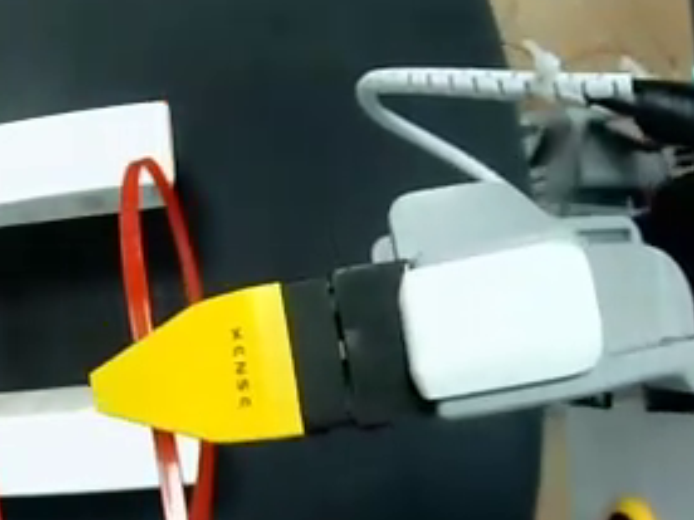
**Camera-to-surface at column 468, row 395 range (centimeters)? A rough figure will do. Reply in plain English.**
The camera is 8 cm from the surface at column 468, row 395.

**depth from camera for the surface at column 192, row 465
Use centimeters. A rough figure will do. Reply in plain English.**
35 cm or so.

**how far away is the surface at column 624, row 322 from the camera in this shot
Use centimeters. A rough figure will do. Reply in plain English.**
Roughly 9 cm.

